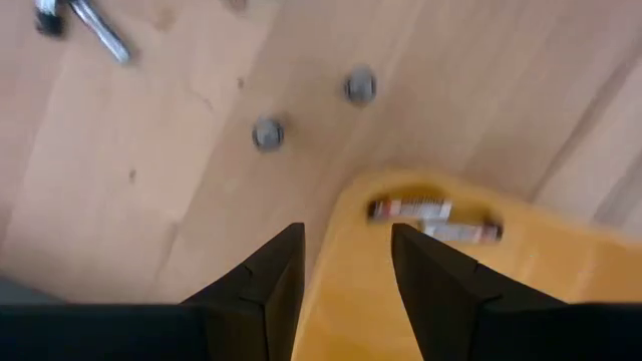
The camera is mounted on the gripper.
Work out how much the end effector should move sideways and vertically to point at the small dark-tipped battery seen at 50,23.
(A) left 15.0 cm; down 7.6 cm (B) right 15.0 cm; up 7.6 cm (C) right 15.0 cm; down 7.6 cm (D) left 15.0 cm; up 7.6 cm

D

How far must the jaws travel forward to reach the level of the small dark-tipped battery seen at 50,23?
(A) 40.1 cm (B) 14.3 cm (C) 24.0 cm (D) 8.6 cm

D

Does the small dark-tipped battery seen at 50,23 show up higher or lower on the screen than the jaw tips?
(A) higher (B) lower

A

